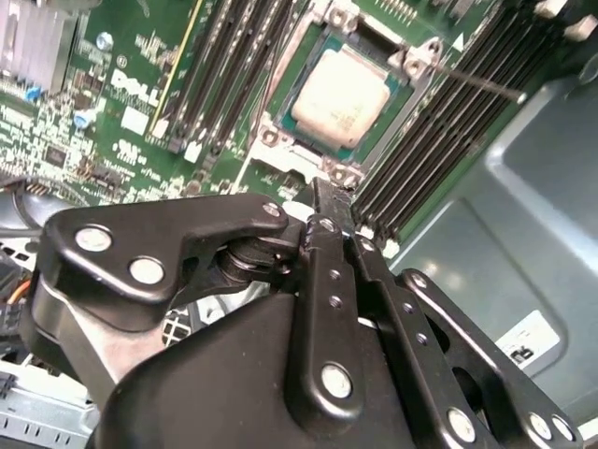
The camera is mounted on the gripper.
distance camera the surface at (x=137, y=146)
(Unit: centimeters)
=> 22.0 cm.
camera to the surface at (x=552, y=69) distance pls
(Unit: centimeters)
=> 19.6 cm.
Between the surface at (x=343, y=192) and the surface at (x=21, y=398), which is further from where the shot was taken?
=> The surface at (x=21, y=398).
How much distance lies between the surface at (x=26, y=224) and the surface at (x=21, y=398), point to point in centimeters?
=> 10.4 cm.
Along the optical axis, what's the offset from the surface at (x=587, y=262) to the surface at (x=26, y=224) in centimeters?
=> 9.7 cm.
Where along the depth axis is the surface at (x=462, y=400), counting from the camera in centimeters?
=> 7.2 cm.
